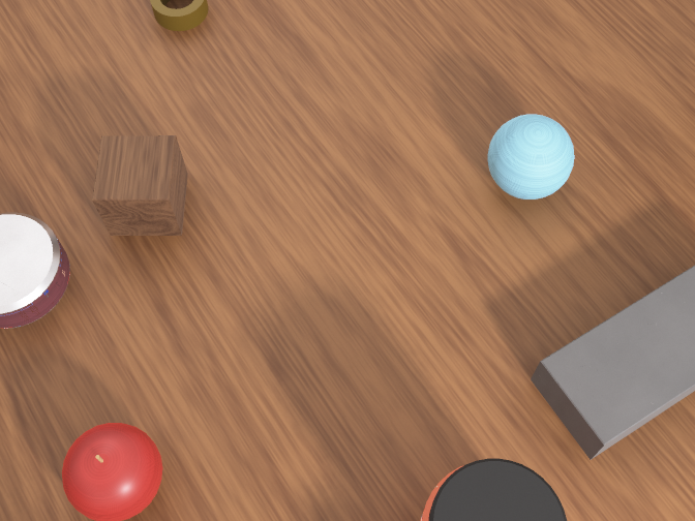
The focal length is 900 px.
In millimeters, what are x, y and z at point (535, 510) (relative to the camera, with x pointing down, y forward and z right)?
(141, 506, 106)

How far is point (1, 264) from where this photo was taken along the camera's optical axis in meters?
0.662

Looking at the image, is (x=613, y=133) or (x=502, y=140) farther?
(x=613, y=133)

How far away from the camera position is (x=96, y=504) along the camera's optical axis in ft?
1.865

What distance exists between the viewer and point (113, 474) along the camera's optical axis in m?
0.568

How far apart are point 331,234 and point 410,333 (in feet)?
0.341

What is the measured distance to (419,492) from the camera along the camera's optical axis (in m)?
0.619

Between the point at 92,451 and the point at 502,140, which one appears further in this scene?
the point at 502,140

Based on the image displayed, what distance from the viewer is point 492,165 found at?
693mm

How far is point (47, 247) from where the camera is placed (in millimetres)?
668

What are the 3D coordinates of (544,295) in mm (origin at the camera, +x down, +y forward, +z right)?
(27, 686, 151)

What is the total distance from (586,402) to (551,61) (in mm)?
327

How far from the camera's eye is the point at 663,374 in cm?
61.4

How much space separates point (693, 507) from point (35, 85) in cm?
62.4

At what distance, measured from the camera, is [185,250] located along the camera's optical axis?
2.314 feet

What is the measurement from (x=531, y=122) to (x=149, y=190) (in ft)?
0.956

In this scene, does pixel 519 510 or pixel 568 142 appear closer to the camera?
pixel 519 510
